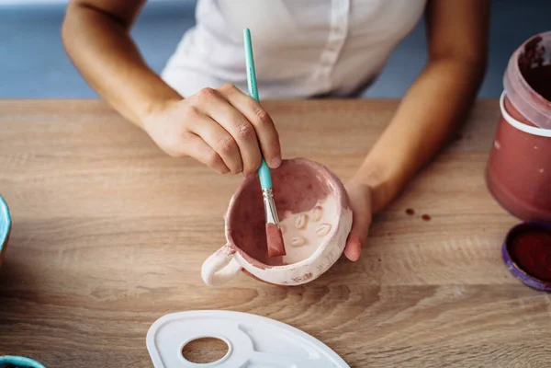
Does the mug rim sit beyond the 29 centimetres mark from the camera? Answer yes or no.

Yes.

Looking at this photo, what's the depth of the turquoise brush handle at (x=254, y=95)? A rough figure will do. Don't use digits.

Sixty-four centimetres.

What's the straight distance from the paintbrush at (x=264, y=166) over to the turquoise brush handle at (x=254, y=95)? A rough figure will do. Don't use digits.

Six centimetres.

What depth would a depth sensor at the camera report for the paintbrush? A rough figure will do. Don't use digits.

Sixty-four centimetres.

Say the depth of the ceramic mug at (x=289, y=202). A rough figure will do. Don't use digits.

Sixty-eight centimetres.

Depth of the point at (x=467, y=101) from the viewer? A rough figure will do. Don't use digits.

Seventy-seven centimetres.

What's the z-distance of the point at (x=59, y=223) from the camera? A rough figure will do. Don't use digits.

Seventy centimetres.

